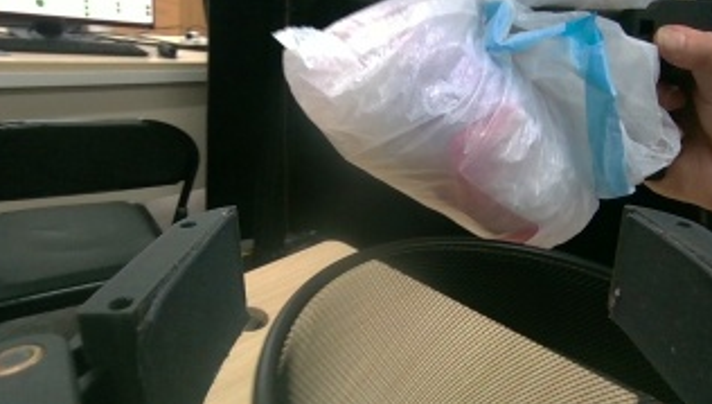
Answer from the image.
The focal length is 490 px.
How long would a straight line from the chair at (48, 226) to pixel (661, 14) be (inches)? -> 51.3 inches
I need the actual distance from the bag at (467, 111) to pixel (100, 378), not the on-screen one. Report lengths in inches. -> 7.3 inches
What's the camera's distance to pixel (654, 280) (inches)? -> 3.2 inches
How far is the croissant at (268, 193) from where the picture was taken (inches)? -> Not in view
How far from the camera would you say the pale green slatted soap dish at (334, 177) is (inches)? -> Pale green slatted soap dish not visible
